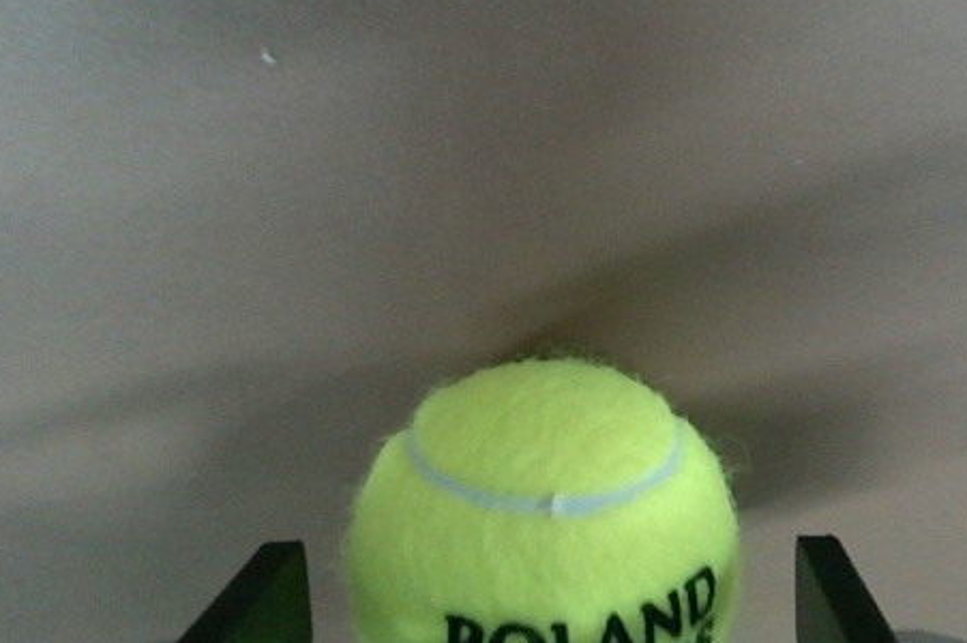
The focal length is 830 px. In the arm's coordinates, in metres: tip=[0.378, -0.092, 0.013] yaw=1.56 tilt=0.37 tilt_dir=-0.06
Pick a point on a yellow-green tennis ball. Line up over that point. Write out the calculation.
Yellow-green tennis ball: at (543, 560)
Going straight down, the gripper lands at: (558, 480)
Gap right in the picture ≈ 0.002 m
Gap up in the picture ≈ 0.033 m (measured parallel to the ground, though from here the point appears below the landing spot)
Picture right, in the arm's axes = (cos(yaw), sin(yaw)) = (cos(1.56), sin(1.56)) = (0.011, 1.000)
Picture up, in the arm's axes = (-sin(yaw), cos(yaw)) = (-1.000, 0.011)
Move = gap right · picture right + gap up · picture up = 0.002 · (0.011, 1.000) + 0.033 · (-1.000, 0.011) = (-0.033, 0.002) m
New position = tip + move = (0.378, -0.092) + (-0.033, 0.002) = (0.345, -0.090) m
Length of the move = √((-0.033)² + 0.002²) = 0.033 m
Already lined up (within 0.02 m)? 0.033 ≥ 0.02, so no
